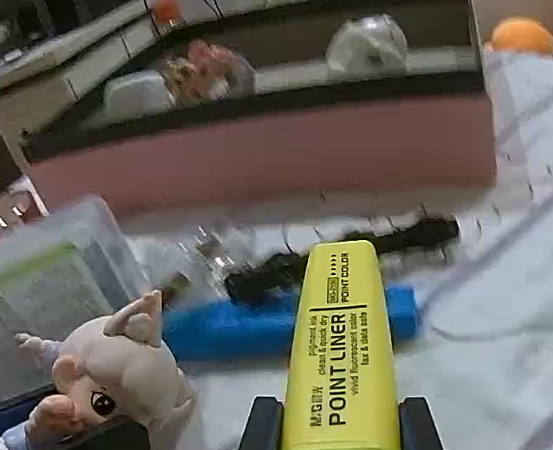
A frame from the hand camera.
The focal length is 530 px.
(1) Estimate depth: the point at column 445, row 83. Round it. Say it as you would aloud.
Solution: Twenty-one centimetres.
(2) Which is further into the scene, the point at column 227, row 285 or the point at column 151, row 30?
Solution: The point at column 151, row 30.
(3) I'm trying to figure out if the point at column 97, row 449 or the point at column 218, row 108 is closer to the camera. Which?
Solution: The point at column 97, row 449.
